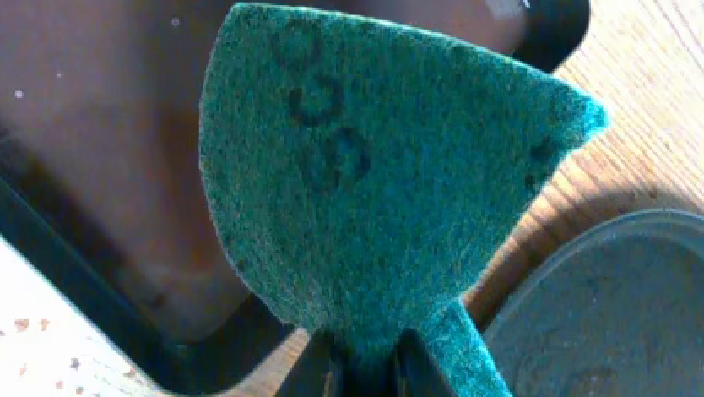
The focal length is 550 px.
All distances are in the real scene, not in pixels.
straight-line distance point <193, 10> to point <242, 100> ... 16.4 cm
depth to point <59, 16> ... 20.8 cm
distance camera to point <242, 100> ... 8.6 cm
